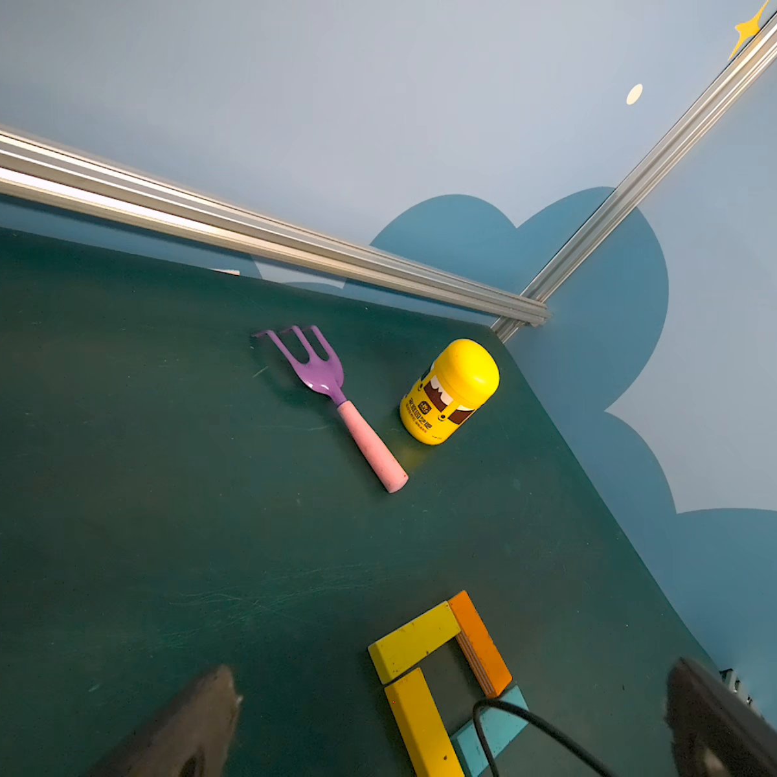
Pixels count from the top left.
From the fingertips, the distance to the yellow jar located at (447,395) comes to 37 cm.
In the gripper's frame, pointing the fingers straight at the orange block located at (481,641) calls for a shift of 3 cm right and 26 cm down.
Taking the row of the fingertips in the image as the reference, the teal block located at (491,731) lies below it.
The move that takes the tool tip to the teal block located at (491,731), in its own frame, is 3 cm right, 29 cm down and 15 cm forward.
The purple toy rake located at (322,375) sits 38 cm from the gripper's fingertips.
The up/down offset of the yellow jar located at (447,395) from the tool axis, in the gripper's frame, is 10 cm down.
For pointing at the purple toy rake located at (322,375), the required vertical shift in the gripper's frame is down.
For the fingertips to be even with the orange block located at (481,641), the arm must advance 20 cm.
